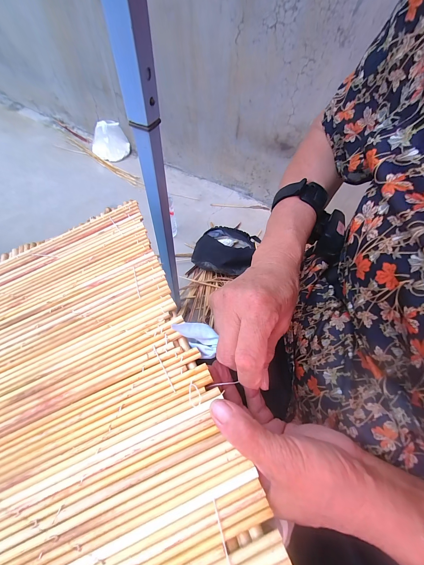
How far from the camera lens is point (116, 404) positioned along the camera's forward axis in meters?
0.20

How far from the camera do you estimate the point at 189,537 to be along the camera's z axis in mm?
151

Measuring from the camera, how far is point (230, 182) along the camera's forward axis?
44.49 inches

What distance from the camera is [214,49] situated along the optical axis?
77.6 cm

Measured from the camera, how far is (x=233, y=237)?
0.87 metres

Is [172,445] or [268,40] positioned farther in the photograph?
[268,40]

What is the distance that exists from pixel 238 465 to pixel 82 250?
0.29 metres

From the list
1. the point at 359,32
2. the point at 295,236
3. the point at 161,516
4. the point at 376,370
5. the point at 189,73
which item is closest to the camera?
the point at 161,516

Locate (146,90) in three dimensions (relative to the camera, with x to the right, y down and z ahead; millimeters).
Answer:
(-72, -212, 253)

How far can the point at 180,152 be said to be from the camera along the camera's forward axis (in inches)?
44.16

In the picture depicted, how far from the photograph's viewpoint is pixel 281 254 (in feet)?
0.76

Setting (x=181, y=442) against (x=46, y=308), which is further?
(x=46, y=308)

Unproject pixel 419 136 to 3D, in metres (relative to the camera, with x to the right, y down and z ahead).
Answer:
(0.139, -0.098, 0.154)

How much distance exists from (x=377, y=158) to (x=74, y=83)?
1464 mm

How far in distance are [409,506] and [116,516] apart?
7.71 inches

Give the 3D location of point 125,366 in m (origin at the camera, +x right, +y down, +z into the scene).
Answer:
(-0.081, 0.079, 0.215)

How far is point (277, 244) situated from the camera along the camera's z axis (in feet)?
0.80

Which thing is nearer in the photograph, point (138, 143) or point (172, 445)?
point (172, 445)

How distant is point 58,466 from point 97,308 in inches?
5.41

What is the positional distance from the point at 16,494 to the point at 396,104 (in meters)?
0.44

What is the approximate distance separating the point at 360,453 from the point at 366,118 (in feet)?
0.97

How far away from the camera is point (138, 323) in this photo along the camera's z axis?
0.24 meters

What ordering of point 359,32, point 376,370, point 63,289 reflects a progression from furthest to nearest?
point 359,32 > point 63,289 > point 376,370
